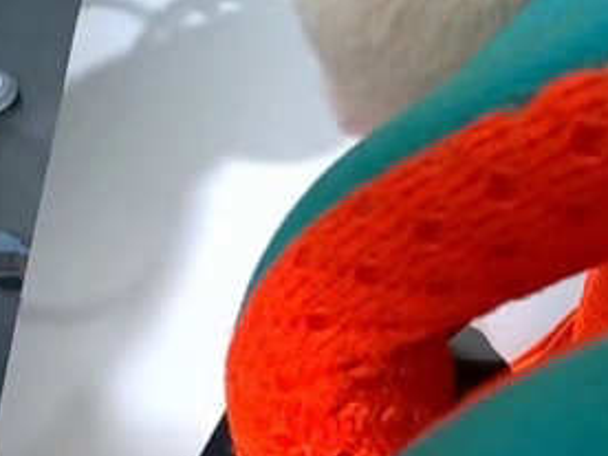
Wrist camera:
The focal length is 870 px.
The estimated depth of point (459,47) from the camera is 7.2 cm.
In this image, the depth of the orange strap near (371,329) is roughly 5.7 cm.
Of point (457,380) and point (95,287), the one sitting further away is point (95,287).
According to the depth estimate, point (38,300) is 31.3 cm from the camera.
